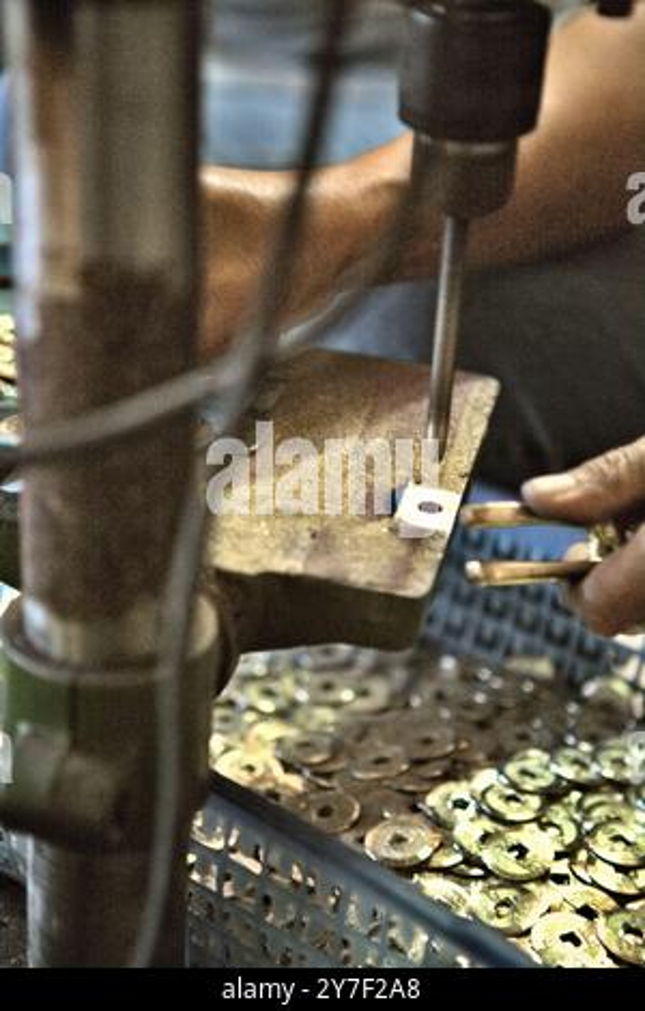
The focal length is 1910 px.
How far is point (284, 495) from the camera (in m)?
0.588
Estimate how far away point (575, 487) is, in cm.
70.8
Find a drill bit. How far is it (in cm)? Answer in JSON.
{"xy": [446, 328], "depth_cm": 61.3}
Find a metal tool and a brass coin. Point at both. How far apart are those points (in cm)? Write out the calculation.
Metal tool: at (534, 568), depth ~ 68.7 cm
Brass coin: at (508, 906), depth ~ 69.1 cm
Gap in the image plane ~ 12.2 cm
Depth gap = 69.1 - 68.7 = 0.4 cm
Distance = sqrt(gap in the image plane**2 + depth gap**2) = sqrt(12.2**2 + 0.4**2) = 12.2 cm
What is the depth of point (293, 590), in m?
0.547
